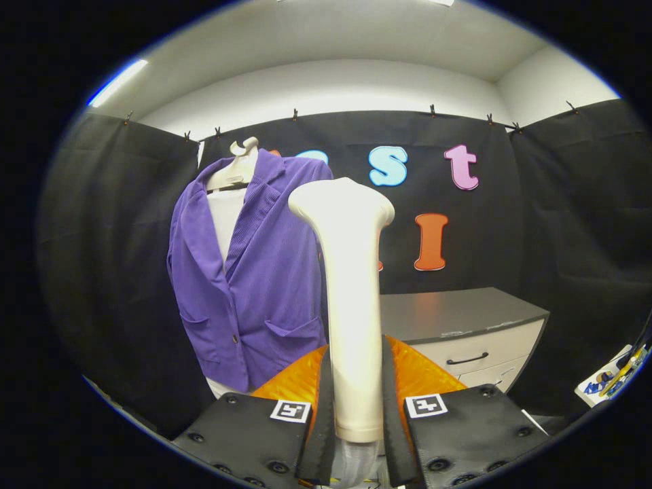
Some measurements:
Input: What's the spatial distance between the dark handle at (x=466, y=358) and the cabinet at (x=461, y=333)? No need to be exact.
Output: approx. 10 cm
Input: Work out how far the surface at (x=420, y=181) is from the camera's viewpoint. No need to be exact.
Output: approx. 100 cm
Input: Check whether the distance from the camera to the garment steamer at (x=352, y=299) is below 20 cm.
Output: yes
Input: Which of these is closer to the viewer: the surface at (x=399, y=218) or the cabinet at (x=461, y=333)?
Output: the cabinet at (x=461, y=333)
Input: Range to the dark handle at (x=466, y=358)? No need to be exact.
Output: approx. 39 cm
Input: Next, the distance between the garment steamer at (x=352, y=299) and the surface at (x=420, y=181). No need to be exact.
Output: approx. 106 cm
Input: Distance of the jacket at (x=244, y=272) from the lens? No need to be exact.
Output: approx. 44 cm
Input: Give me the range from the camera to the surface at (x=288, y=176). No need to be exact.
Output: approx. 45 cm
